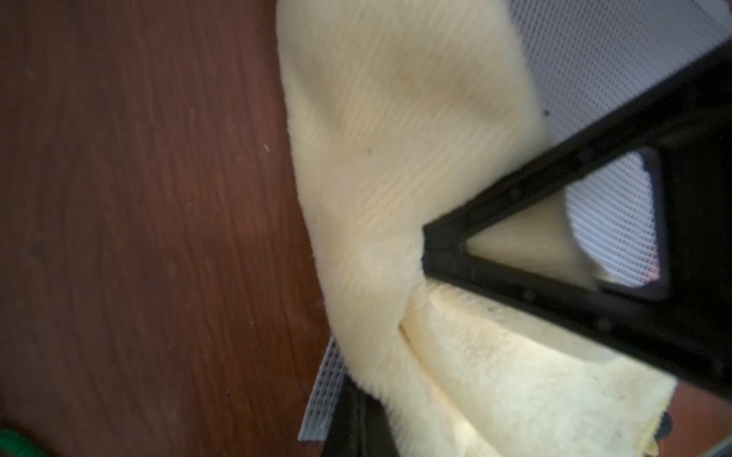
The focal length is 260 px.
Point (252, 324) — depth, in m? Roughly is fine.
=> 0.09 metres.
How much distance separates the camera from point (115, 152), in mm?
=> 70 millimetres.
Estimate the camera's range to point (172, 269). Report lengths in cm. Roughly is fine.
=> 8 centimetres.
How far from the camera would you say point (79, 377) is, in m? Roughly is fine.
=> 0.07 metres.
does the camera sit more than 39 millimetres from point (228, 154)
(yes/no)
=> Yes.
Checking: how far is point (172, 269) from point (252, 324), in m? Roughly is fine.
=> 0.03 metres.
